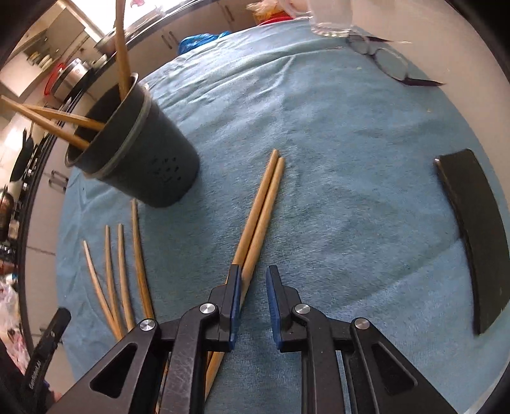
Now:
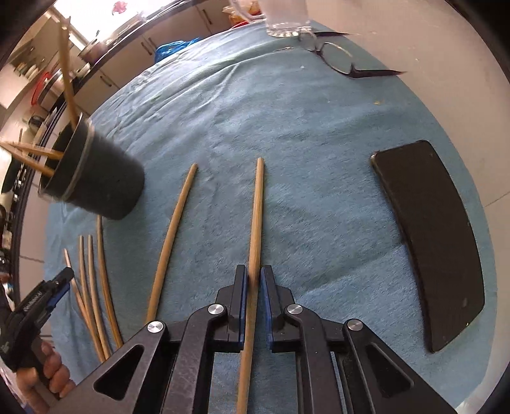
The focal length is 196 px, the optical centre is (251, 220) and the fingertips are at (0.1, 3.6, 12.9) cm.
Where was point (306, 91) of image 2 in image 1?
[367, 91]
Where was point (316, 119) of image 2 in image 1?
[382, 119]
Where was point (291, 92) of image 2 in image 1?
[353, 90]
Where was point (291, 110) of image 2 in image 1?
[357, 107]
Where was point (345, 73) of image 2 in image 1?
[399, 79]
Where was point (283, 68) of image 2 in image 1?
[339, 66]
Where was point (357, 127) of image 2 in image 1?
[417, 131]
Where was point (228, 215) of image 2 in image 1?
[315, 205]
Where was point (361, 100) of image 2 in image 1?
[416, 107]
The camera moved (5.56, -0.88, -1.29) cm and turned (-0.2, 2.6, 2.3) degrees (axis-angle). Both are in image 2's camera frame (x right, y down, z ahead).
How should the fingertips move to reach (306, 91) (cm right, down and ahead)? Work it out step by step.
In image 1: (367, 91)
Lens distortion: too large to triangulate
Estimated depth: about 16.4 cm
Right of the camera: about 5.7 cm
Down from the camera: about -13.3 cm
Offset = (right, down, depth) - fingertips = (5.7, -13.3, 16.4) - (0.1, 3.6, 12.9) = (5.6, -16.9, 3.5) cm
Between the fingers? no
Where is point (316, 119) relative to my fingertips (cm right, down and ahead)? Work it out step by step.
In image 1: (382, 119)
Lens distortion: too large to triangulate
Estimated depth: about 15.2 cm
Right of the camera: about 5.8 cm
Down from the camera: about -9.0 cm
Offset = (right, down, depth) - fingertips = (5.8, -9.0, 15.2) - (0.1, 3.6, 12.9) = (5.7, -12.6, 2.3) cm
Between the fingers? no
